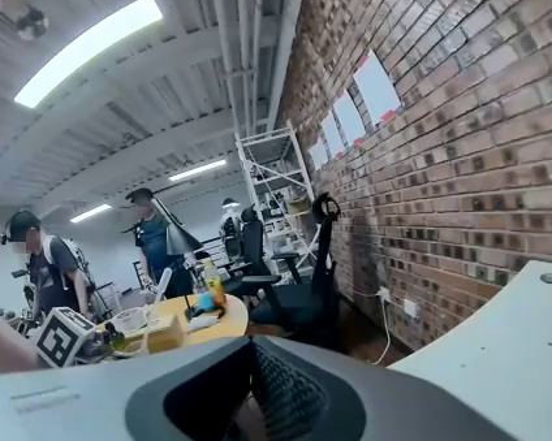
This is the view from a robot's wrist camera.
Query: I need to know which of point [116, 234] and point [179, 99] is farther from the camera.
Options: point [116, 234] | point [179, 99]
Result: point [116, 234]
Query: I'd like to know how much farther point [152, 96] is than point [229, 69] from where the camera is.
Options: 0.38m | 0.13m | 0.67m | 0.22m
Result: 0.38m
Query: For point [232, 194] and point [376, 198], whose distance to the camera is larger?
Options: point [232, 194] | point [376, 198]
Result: point [232, 194]
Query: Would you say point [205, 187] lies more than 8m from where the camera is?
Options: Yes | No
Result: No
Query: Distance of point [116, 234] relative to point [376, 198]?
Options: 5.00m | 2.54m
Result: 5.00m
